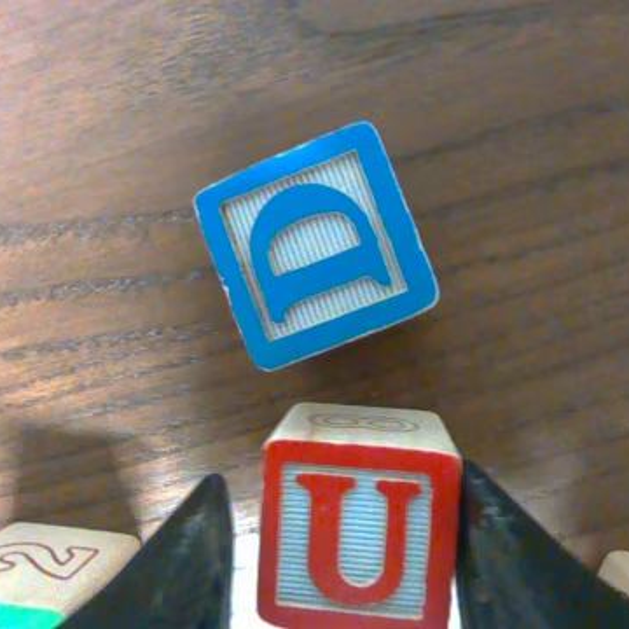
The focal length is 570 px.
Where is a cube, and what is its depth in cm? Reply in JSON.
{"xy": [308, 228], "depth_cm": 8.6}
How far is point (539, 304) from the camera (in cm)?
11.2
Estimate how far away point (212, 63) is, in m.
0.117
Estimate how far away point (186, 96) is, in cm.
11.8
